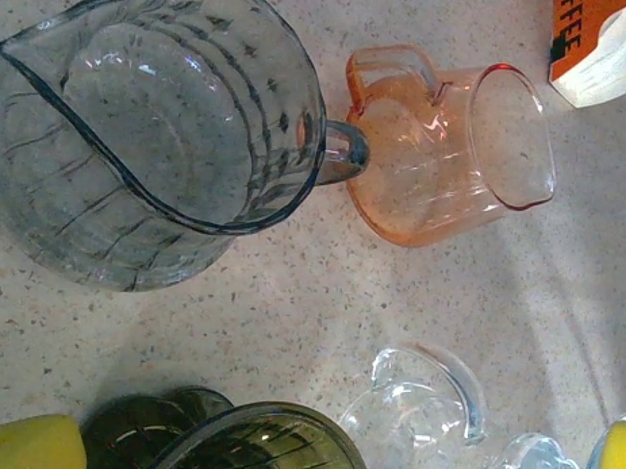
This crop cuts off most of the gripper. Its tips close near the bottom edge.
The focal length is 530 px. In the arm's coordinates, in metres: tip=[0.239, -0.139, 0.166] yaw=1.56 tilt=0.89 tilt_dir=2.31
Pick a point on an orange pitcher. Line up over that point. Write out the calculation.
Orange pitcher: pixel (457, 138)
Going straight down, the gripper lands at: (80, 362)
Offset right in the picture ≈ 0.143 m
Offset up in the picture ≈ 0.103 m
Picture right, in the arm's axes = (cos(yaw), sin(yaw)) = (cos(1.56), sin(1.56)) = (0.011, 1.000)
Picture up, in the arm's axes = (-sin(yaw), cos(yaw)) = (-1.000, 0.011)
Move = offset right × picture right + offset up × picture up = 0.143 × (0.011, 1.000) + 0.103 × (-1.000, 0.011) = (-0.101, 0.144) m
Target = tip + move = (0.239, -0.139) + (-0.101, 0.144) = (0.138, 0.005) m
Length of the move = √((-0.101)² + 0.144²) = 0.176 m
Lined up already (within 0.02 m)? 0.176 ≥ 0.02, so no
